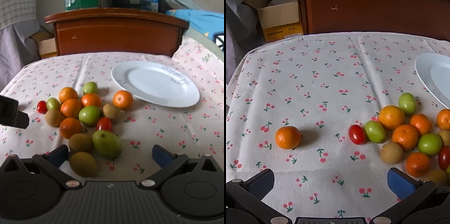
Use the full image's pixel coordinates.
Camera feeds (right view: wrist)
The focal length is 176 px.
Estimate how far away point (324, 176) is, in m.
0.194
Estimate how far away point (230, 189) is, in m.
0.080
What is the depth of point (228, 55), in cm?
41.8
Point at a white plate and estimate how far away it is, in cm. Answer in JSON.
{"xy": [436, 97], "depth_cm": 24.4}
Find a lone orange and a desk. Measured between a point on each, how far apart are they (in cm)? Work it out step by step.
Lone orange: pixel (288, 137), depth ~ 19.7 cm
Desk: pixel (307, 83), depth ~ 28.5 cm
Difference in the image plane ~ 8.7 cm
Depth difference = 28.5 - 19.7 = 8.8 cm
Distance = sqrt(difference in the image plane**2 + depth difference**2) = sqrt(8.7**2 + 8.8**2) = 12.4 cm
